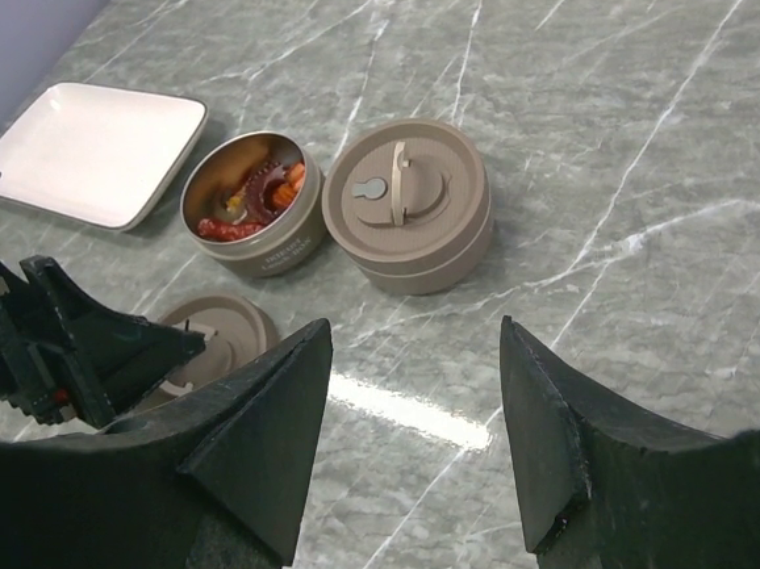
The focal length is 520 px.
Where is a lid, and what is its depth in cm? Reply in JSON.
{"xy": [408, 199], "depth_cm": 34.9}
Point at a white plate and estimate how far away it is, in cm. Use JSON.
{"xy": [92, 154], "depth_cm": 53.3}
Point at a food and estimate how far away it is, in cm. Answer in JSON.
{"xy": [270, 189], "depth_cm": 41.7}
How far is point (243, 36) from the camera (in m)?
0.59
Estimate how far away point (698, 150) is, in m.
0.39
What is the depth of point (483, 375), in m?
0.35
